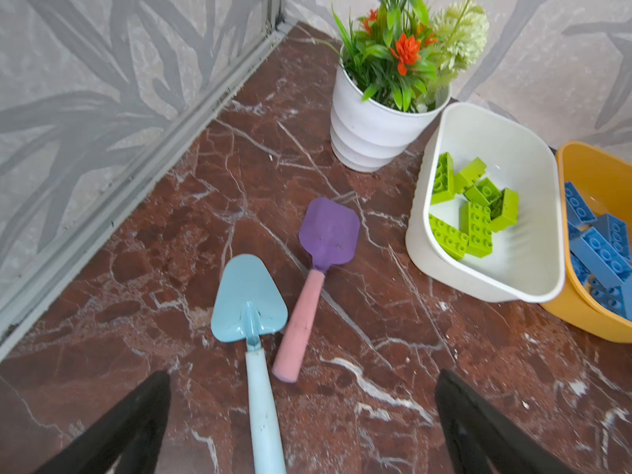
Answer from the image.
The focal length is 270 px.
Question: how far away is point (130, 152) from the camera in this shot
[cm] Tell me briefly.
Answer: About 35.9 centimeters from the camera.

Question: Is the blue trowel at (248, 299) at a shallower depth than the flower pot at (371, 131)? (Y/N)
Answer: Y

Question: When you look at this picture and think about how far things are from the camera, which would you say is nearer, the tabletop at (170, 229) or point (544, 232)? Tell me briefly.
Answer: The tabletop at (170, 229), by the look of it.

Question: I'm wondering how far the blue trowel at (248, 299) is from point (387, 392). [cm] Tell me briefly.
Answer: Close to 16.8 centimeters.

